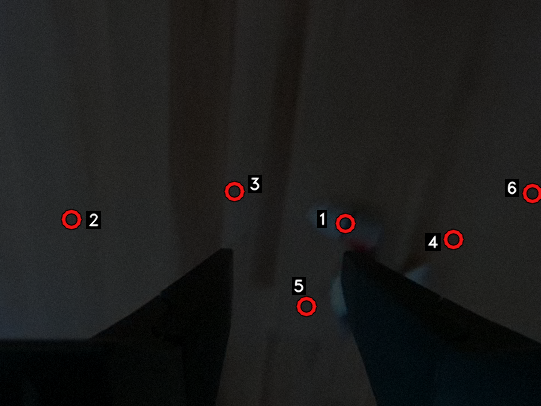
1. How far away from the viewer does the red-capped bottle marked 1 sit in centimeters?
24.6
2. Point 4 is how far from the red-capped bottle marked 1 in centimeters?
7.0
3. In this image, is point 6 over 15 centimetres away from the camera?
Yes.
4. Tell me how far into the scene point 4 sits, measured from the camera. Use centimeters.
23.9
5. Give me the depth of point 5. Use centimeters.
27.9
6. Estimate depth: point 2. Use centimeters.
29.6
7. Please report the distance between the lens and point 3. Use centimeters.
25.8
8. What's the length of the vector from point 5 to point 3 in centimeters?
10.4
